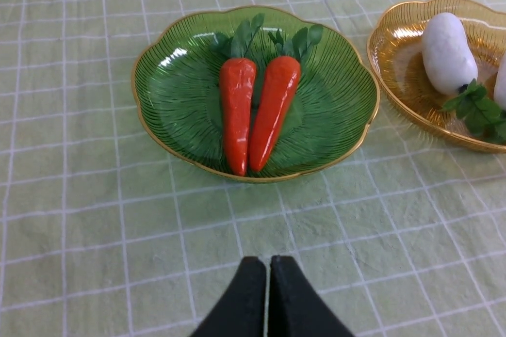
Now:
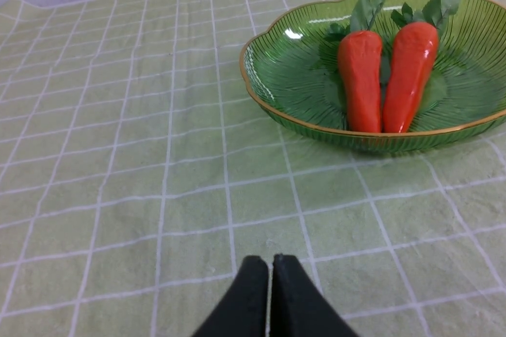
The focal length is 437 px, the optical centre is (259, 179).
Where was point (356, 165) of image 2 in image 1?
[227, 187]
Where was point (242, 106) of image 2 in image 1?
[134, 115]
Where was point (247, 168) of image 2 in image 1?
[137, 185]
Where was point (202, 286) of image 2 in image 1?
[101, 296]
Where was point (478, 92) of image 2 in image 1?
[324, 122]
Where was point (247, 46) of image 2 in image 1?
[139, 59]
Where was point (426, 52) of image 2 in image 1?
[288, 88]
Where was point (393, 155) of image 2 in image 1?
[254, 182]
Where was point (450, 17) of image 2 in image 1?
[314, 46]
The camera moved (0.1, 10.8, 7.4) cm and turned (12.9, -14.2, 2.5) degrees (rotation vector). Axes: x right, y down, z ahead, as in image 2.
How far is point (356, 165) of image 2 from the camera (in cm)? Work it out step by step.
Same point in image 1: (227, 187)
Lens distortion: small
Without the rotation = (227, 187) rotated by (-12.9, 14.2, -2.5) degrees = (340, 288)
Disparity in y = 288 - 165 = 123 px
Pixels from centre = 288 - 179 = 109 px
Depth = (focal length · move down - pixels from centre · move ahead) / disparity = (437 · 10.8 - 109 · 7.4) / 123 = (4719.6 - 806.6) / 123 = 3913 / 123 = 31.8 cm
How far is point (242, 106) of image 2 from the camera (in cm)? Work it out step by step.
Same point in image 1: (134, 115)
Lens distortion: small
Without the rotation = (134, 115) rotated by (-12.9, 14.2, -2.5) degrees = (246, 218)
Disparity in y = 218 - 106 = 112 px
Pixels from centre = 218 - 179 = 39 px
Depth = (focal length · move down - pixels from centre · move ahead) / disparity = (437 · 10.8 - 39 · 7.4) / 112 = (4719.6 - 288.6) / 112 = 4431 / 112 = 39.6 cm
